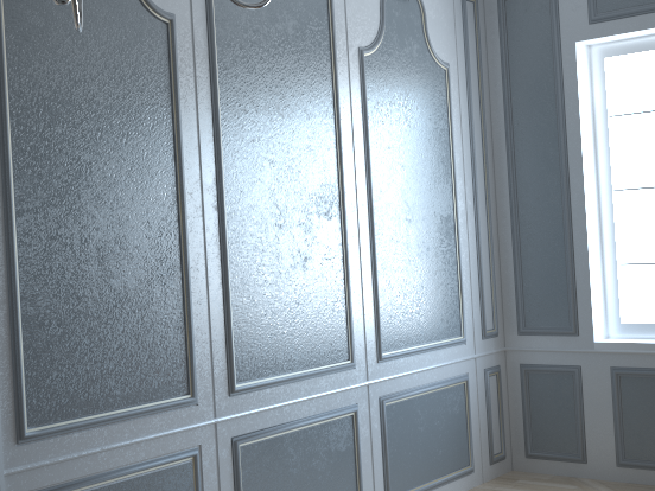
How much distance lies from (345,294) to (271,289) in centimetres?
52

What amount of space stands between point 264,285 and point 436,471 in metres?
1.58

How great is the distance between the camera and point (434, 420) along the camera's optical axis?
5.23m

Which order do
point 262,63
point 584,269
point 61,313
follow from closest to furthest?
point 61,313 < point 262,63 < point 584,269

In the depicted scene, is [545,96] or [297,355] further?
[545,96]

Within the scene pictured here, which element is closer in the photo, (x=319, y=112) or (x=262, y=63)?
(x=262, y=63)

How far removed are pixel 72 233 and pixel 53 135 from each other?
1.07 feet

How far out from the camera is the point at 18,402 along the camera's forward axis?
3193 millimetres

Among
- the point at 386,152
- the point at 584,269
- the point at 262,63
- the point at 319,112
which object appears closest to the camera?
the point at 262,63

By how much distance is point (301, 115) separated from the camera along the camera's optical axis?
4.46m

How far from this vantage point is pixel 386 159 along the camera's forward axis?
498 centimetres

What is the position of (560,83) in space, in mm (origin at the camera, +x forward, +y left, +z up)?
(5600, -1202, 842)

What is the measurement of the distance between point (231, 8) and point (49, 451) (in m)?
1.86

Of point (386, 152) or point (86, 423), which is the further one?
point (386, 152)

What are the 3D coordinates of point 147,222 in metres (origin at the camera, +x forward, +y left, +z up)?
(3.69, 0.64, 0.08)

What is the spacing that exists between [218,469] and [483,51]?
2941 mm

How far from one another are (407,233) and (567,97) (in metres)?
1.21

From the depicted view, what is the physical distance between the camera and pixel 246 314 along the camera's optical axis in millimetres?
4108

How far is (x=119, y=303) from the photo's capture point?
3563 mm

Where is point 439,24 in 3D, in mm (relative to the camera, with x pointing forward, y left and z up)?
(5441, -568, 1130)

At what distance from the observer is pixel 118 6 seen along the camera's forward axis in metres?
3.62

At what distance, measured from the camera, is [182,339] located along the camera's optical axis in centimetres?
381

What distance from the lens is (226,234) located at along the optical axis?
4008 mm
